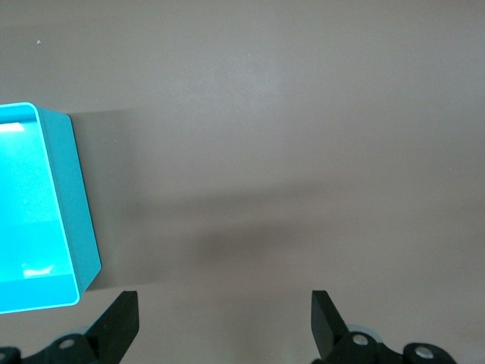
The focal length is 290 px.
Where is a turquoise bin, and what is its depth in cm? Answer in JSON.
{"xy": [49, 255], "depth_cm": 56.5}
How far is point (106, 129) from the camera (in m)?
0.521
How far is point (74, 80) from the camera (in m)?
0.504
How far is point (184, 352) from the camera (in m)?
0.612
